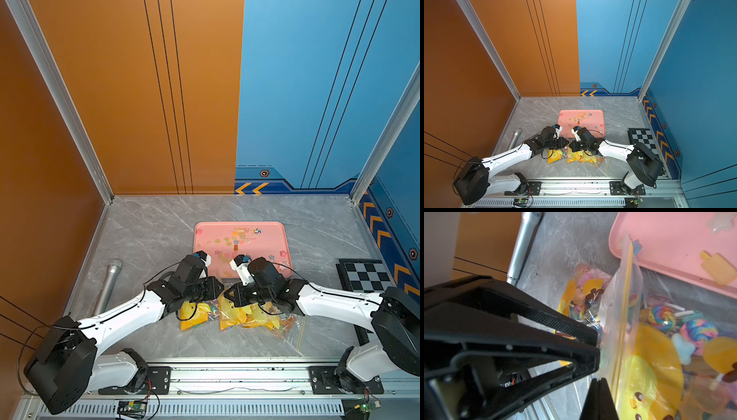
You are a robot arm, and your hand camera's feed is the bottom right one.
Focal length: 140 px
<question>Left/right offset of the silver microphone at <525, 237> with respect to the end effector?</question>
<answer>20.6 cm left</answer>
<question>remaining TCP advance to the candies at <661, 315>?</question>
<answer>5.2 cm</answer>
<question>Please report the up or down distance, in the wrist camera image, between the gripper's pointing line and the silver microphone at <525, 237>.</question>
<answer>8.2 cm up</answer>
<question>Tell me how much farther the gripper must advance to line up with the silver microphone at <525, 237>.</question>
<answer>35.3 cm</answer>
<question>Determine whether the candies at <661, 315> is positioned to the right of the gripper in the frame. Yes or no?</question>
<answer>Yes</answer>
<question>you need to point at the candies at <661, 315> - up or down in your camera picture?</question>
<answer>Up</answer>
